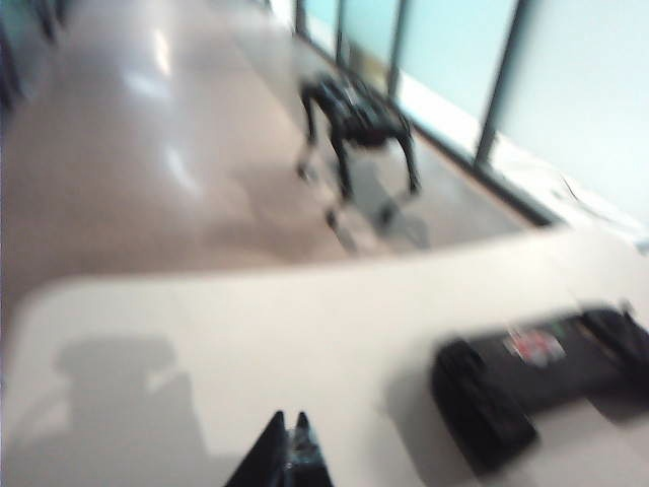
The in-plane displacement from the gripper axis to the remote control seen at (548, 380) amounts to 19 cm to the right and 22 cm down.
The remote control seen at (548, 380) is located 37 cm from the end effector's fingertips.
